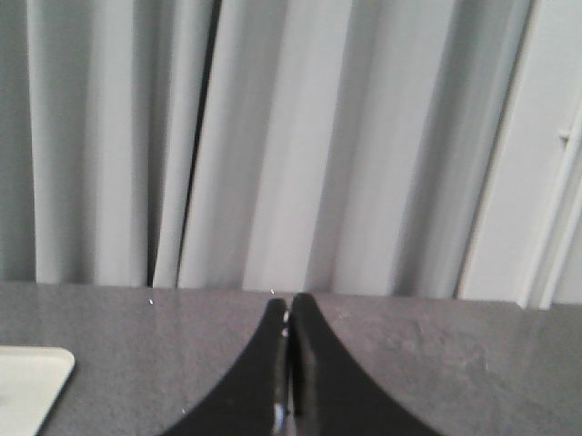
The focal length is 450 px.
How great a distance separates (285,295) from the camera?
0.834m

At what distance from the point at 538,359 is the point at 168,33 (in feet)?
2.526

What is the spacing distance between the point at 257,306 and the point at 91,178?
0.358m

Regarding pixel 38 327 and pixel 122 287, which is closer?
pixel 38 327

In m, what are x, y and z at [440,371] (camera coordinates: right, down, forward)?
(0.223, 0.241, 0.660)

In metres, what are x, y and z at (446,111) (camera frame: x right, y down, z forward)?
(0.276, -0.167, 0.782)

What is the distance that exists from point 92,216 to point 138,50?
0.981 feet

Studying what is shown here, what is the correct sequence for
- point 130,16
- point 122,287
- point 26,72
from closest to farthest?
1. point 130,16
2. point 26,72
3. point 122,287

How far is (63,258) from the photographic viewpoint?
2.594ft

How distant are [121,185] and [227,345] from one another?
1.022 ft

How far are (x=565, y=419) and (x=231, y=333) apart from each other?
0.471 meters

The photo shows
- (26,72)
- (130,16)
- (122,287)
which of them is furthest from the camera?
(122,287)

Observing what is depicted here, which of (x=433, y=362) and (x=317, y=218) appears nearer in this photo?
(x=433, y=362)

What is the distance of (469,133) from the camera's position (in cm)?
80.0

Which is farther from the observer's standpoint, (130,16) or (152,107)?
(152,107)

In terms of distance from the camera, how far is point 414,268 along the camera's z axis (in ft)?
2.936

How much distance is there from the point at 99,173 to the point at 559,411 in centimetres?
76.6

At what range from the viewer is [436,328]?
2.541ft

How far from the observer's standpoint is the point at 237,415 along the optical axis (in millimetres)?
65

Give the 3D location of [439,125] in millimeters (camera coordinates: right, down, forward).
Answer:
(264, -143, 785)

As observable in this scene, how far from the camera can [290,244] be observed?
2.705 ft

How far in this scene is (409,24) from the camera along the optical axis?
0.729 metres

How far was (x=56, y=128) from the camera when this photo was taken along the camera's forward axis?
2.344ft
